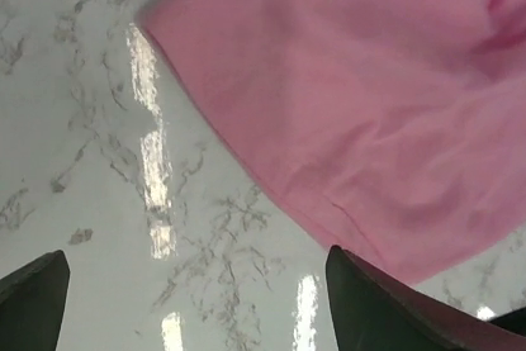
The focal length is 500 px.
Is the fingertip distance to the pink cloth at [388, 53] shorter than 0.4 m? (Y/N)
Y.
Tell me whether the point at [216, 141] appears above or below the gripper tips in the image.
Above.
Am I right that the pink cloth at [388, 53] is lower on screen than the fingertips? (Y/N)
N.
